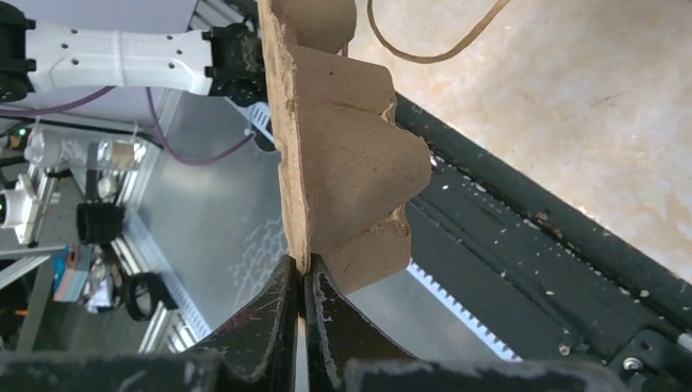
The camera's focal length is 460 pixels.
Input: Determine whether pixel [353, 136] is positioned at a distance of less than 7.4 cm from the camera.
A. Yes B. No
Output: B.
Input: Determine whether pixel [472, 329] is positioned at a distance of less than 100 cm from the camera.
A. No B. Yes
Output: B.
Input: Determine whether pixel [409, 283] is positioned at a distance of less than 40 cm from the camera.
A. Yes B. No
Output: B.
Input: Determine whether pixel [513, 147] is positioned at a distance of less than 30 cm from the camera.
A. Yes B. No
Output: B.
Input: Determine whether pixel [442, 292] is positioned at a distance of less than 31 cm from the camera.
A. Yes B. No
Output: B.
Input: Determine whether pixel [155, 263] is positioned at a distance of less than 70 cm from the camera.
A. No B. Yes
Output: A.
